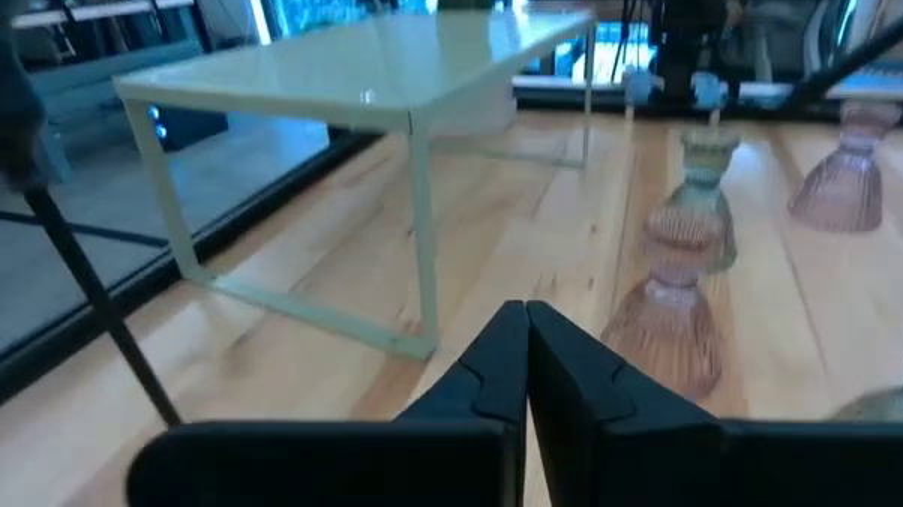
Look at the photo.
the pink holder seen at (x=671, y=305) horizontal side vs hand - right
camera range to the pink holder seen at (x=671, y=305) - 256 mm
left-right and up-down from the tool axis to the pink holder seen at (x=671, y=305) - 88 mm to the right, 63 mm down
